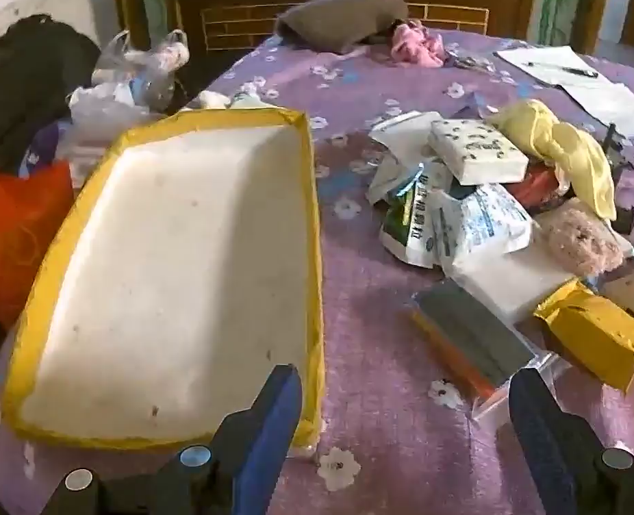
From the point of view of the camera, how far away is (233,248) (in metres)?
0.306

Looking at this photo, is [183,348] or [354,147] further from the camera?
[354,147]

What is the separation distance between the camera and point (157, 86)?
43.86 inches

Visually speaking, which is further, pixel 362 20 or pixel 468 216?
pixel 362 20

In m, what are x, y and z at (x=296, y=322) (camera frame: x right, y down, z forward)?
(-0.013, 0.039, 0.256)

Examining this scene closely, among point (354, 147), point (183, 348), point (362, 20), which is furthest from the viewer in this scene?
point (362, 20)

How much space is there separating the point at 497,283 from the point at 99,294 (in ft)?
0.897

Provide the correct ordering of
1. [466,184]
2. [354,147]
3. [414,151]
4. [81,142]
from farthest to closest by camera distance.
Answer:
[81,142], [354,147], [414,151], [466,184]

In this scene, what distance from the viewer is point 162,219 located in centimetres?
32.5

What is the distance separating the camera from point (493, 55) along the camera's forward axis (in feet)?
2.083

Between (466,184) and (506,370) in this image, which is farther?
(466,184)

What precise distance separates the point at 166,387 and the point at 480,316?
0.190 m

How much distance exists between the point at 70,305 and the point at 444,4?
4.219 feet

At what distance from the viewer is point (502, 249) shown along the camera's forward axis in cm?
27.1

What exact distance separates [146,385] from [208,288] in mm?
80

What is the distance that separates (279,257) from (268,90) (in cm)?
32.8

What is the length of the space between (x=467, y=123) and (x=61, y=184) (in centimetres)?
78.2

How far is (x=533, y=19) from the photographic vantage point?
1106mm

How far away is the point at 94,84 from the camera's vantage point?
3.609 ft

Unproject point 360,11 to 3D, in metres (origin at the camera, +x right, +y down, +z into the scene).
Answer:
(0.056, -0.423, 0.640)

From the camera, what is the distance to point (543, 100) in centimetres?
49.9

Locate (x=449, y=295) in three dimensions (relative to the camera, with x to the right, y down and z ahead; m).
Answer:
(0.081, 0.023, 0.250)

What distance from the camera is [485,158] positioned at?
27.1 cm
